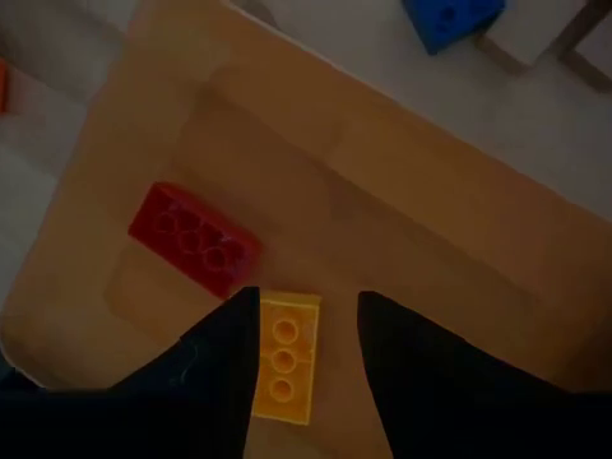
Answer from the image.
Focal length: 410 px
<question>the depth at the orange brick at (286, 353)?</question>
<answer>approx. 21.2 cm</answer>
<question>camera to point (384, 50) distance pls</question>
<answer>approx. 21.1 cm</answer>
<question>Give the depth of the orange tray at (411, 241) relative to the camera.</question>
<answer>approx. 22.1 cm</answer>
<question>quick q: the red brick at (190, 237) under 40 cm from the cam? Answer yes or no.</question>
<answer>yes</answer>
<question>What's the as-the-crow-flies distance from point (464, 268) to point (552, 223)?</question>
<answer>approx. 4.6 cm</answer>
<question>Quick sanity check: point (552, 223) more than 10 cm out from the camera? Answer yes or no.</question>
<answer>yes</answer>
